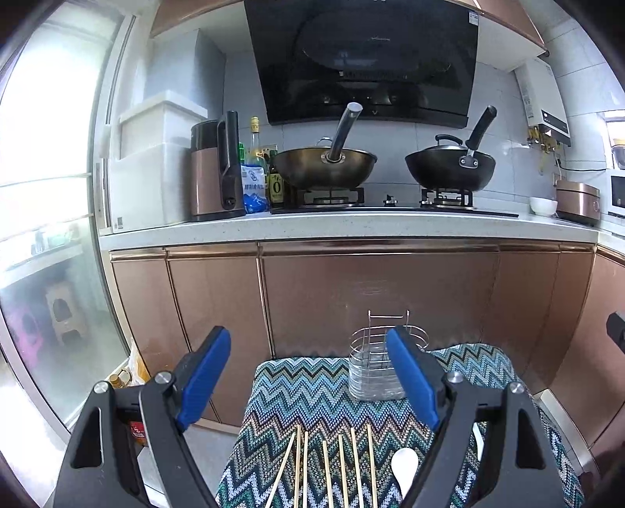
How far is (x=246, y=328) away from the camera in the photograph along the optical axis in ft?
1.856

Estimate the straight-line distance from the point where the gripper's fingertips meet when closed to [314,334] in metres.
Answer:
0.441

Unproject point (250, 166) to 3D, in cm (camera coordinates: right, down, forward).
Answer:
(-18.6, -30.4, 70.0)

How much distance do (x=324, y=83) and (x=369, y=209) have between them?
2.020 feet

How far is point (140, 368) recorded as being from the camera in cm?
69.3

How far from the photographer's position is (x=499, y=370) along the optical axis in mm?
379

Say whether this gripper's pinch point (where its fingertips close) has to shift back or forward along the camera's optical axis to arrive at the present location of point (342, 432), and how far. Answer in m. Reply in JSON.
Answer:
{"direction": "forward", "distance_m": 0.210}

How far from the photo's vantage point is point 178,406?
6.3 cm

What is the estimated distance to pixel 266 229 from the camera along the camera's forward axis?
1.586 feet

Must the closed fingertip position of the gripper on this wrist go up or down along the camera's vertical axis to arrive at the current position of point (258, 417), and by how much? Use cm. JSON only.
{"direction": "down", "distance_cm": 24.9}

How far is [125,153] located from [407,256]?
79.1 centimetres

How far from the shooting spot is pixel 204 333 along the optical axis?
0.587m

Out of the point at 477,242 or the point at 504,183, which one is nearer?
the point at 477,242

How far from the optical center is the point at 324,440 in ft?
1.056

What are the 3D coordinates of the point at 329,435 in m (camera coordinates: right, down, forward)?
(0.035, 0.297, 0.335)

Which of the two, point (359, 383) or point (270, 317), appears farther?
point (270, 317)

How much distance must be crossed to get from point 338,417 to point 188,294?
0.455m

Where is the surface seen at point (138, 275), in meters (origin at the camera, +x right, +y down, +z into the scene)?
(-0.492, 0.036, 0.564)

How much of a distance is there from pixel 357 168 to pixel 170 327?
710 millimetres

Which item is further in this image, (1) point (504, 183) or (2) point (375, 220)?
(1) point (504, 183)

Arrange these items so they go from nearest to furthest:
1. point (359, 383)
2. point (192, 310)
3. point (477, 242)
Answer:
point (359, 383), point (477, 242), point (192, 310)

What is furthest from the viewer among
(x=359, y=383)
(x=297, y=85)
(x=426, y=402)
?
(x=297, y=85)

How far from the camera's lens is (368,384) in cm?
39.1

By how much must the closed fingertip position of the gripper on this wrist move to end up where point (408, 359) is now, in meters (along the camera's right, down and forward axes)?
(0.042, 0.005, -0.042)

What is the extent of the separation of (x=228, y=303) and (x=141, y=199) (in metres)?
0.360

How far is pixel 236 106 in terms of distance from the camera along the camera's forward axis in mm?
927

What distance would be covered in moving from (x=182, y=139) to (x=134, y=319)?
0.577 metres
